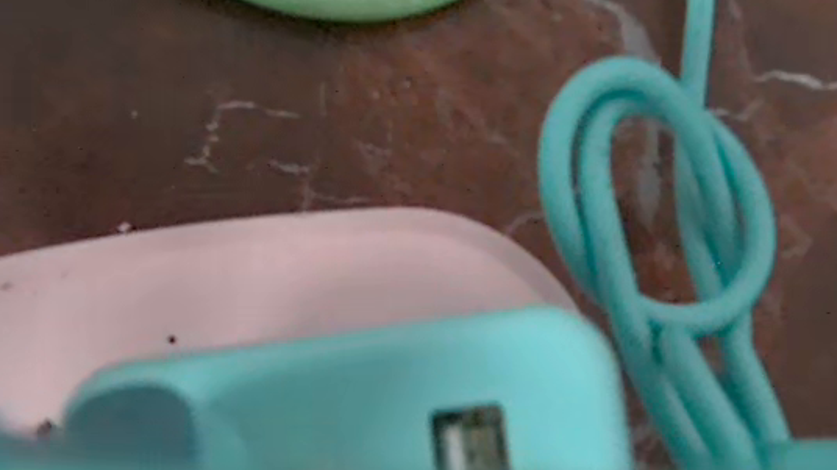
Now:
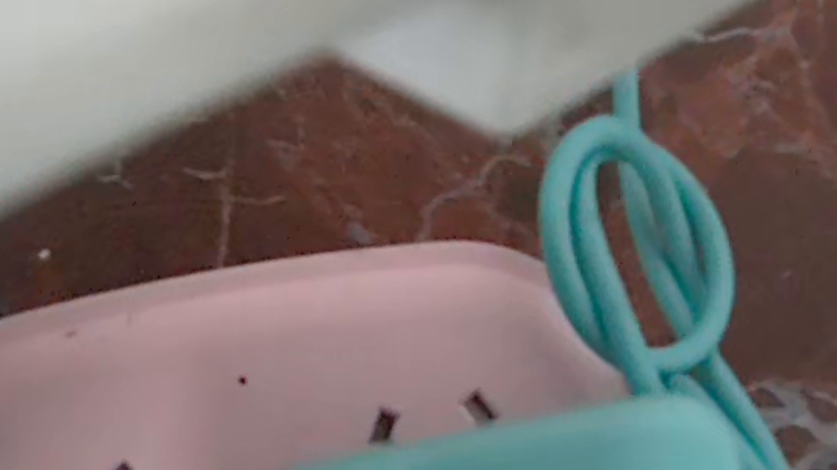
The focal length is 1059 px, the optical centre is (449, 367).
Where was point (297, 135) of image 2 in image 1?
[385, 139]
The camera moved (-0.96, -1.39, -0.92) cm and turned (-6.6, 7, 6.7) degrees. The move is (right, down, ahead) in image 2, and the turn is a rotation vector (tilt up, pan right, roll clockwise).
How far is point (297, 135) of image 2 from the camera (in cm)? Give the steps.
Match in image 1: (385, 139)
Lens distortion: small, but non-square pixels can throw off triangulation
Depth by eye ≈ 15.5 cm
